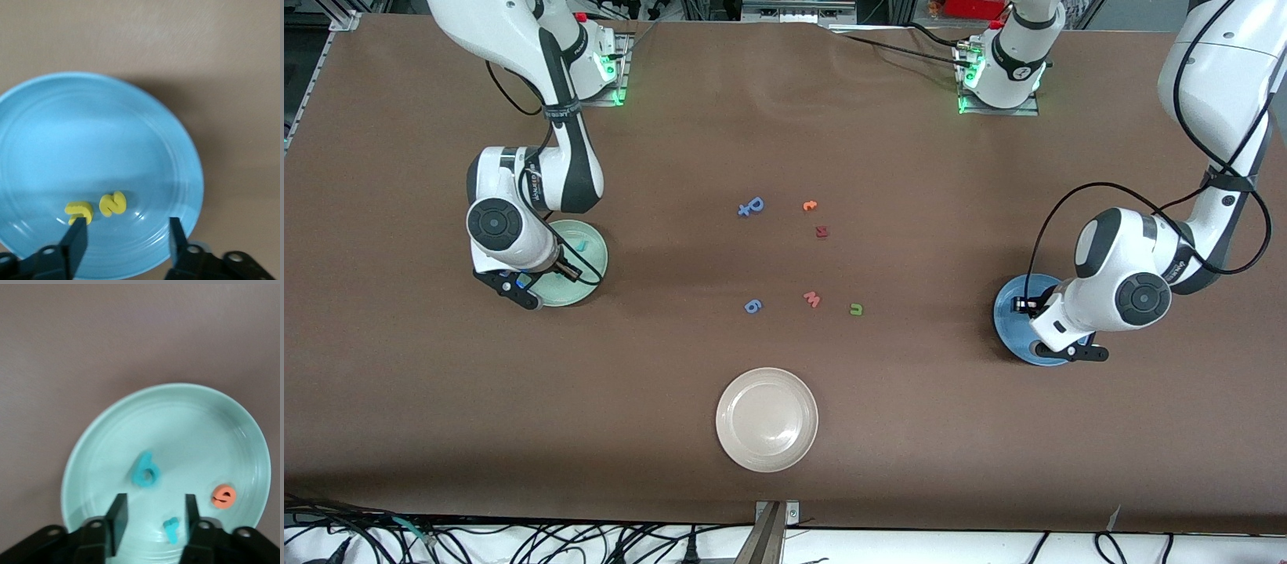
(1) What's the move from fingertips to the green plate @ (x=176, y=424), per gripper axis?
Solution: right: 16mm, then up: 53mm, then forward: 62mm
